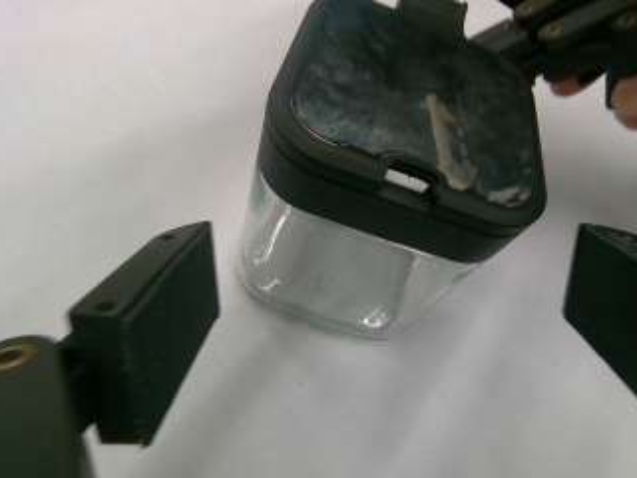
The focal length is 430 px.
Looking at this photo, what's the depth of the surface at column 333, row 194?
Estimated at 3.9 in.
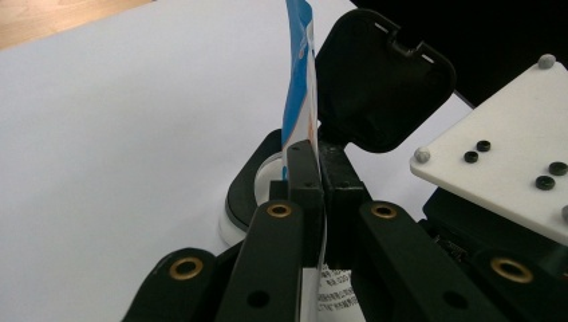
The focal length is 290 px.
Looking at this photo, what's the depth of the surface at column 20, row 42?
Estimated at 10.9 in.
